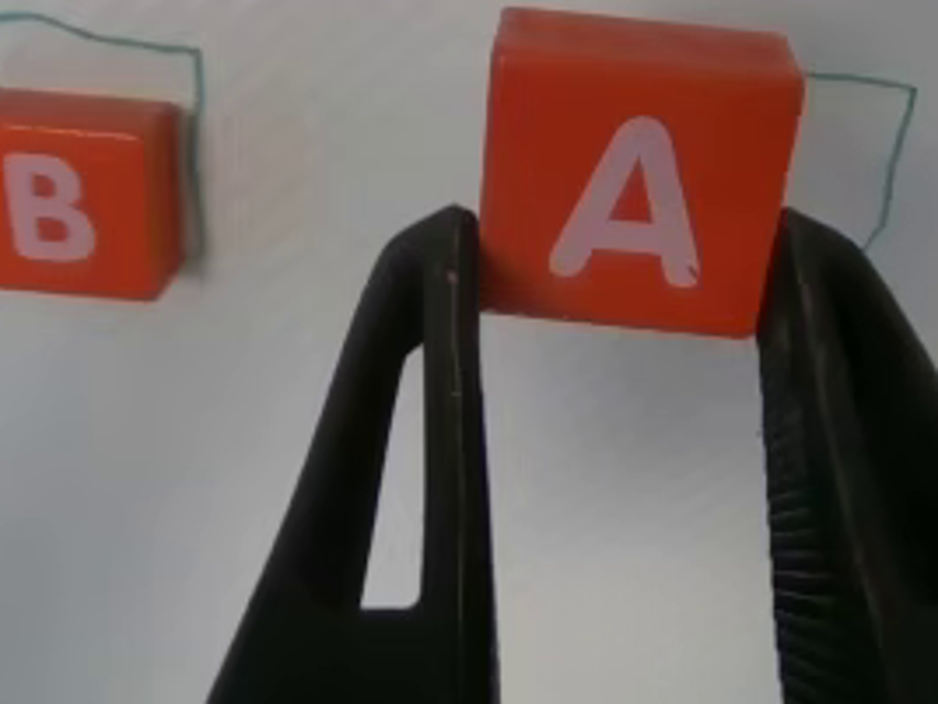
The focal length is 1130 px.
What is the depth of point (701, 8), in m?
0.170
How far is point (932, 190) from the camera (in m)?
0.181
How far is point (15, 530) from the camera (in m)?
0.219
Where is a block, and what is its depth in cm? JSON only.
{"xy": [642, 106], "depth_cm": 11.2}
